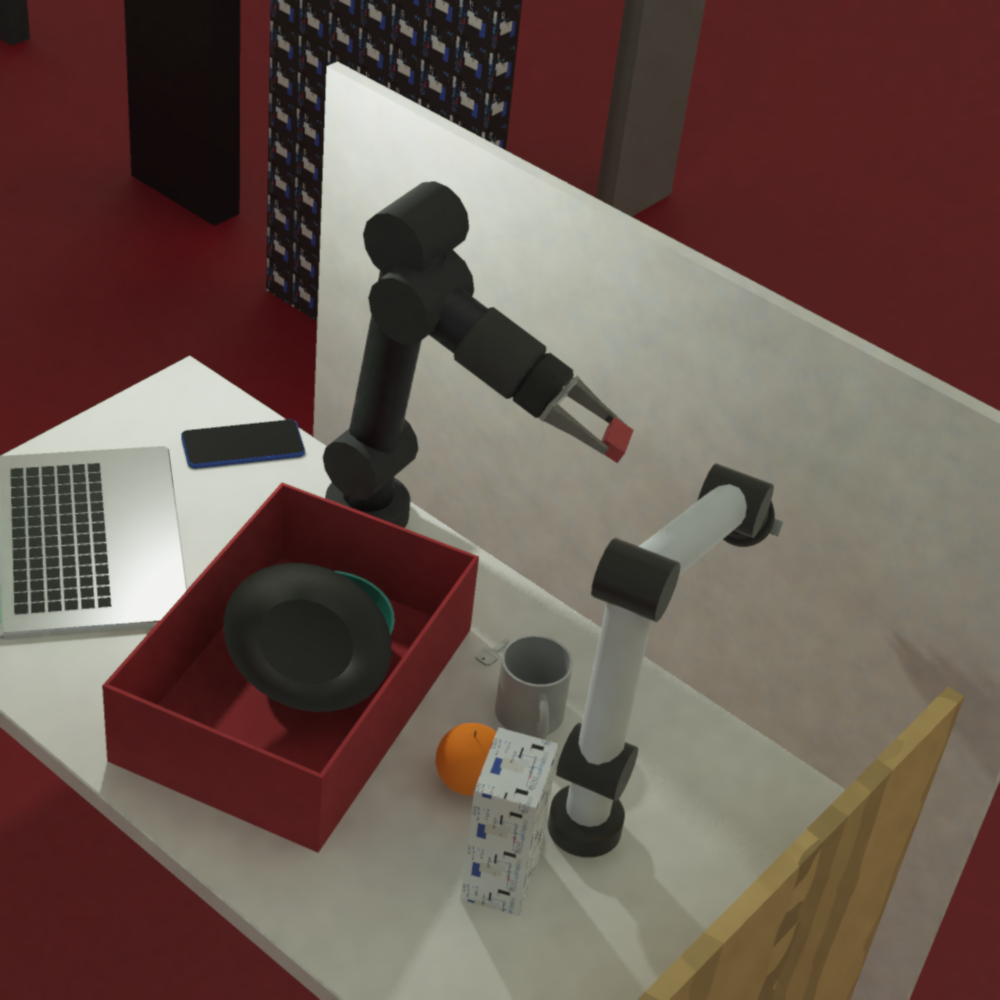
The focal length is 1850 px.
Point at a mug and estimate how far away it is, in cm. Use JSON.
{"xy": [528, 699], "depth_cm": 205.4}
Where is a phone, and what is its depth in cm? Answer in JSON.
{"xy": [242, 443], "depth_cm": 242.4}
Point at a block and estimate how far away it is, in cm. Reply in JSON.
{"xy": [617, 439], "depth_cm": 202.5}
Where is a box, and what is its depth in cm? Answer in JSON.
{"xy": [508, 821], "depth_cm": 181.7}
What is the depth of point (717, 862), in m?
1.98
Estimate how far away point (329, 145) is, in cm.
257.9
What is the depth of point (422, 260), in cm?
200.2
